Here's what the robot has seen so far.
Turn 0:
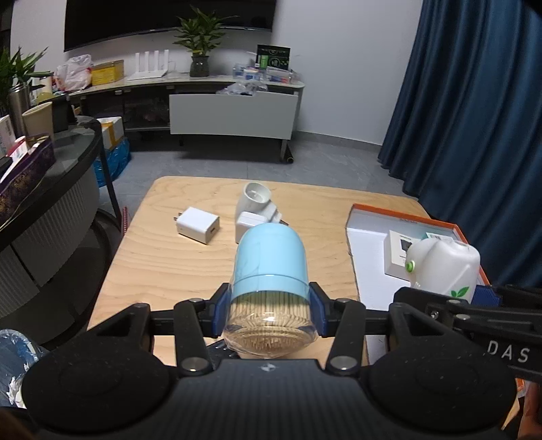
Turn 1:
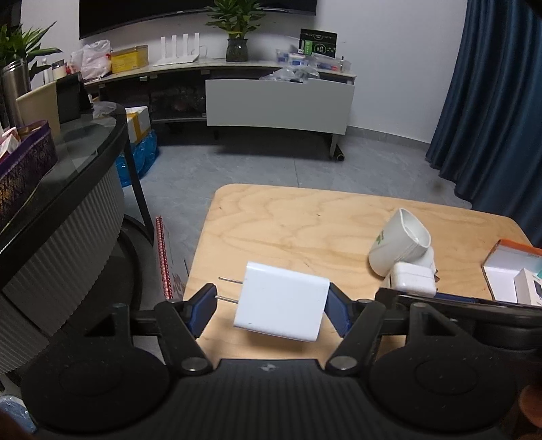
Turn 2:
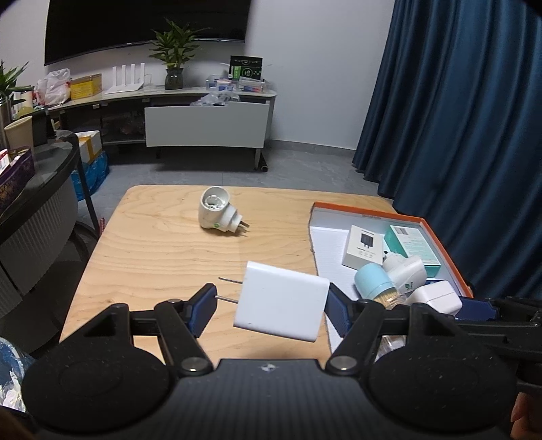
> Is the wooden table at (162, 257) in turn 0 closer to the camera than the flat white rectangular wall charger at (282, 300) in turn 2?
No.
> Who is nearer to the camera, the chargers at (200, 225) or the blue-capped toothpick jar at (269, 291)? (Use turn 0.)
The blue-capped toothpick jar.
